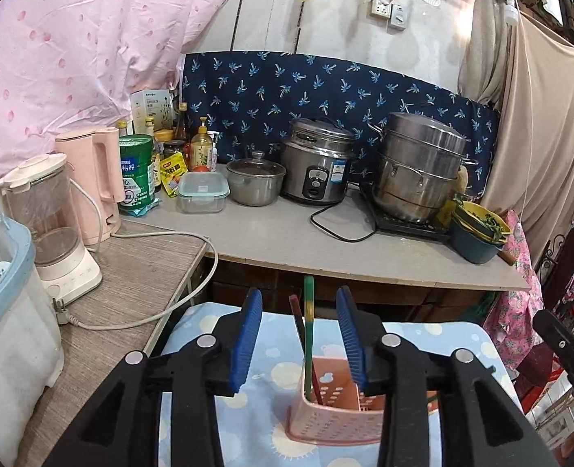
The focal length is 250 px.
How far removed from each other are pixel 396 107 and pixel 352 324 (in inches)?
40.95

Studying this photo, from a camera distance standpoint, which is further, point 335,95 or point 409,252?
point 335,95

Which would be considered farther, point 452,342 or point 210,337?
point 452,342

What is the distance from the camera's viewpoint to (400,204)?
71.6 cm

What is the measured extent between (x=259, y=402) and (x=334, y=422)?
141 millimetres

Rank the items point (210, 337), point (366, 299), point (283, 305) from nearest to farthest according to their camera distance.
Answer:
point (210, 337) < point (366, 299) < point (283, 305)

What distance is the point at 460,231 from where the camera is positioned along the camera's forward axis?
0.668 m

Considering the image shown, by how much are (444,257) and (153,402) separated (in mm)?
807

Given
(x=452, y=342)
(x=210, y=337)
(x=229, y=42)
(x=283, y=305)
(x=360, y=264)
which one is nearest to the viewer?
(x=210, y=337)

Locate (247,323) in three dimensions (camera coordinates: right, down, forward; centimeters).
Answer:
(-1.6, 3.6, 9.5)

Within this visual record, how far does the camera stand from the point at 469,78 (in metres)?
0.787

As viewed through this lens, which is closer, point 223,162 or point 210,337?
point 210,337

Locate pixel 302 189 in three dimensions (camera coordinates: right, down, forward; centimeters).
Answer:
(4.8, -14.0, 79.1)

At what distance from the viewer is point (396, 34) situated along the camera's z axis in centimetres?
78.5

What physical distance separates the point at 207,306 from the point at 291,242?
267 millimetres

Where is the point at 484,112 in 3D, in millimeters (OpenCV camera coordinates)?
(908, -555, 785)

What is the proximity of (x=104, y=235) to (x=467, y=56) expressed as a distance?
157.9 cm

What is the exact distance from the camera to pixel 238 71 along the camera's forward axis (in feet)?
2.801

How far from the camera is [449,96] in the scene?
2.629ft

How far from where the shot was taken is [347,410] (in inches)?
7.36

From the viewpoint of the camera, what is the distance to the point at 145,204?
62.0cm

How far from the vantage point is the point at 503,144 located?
74.4 centimetres
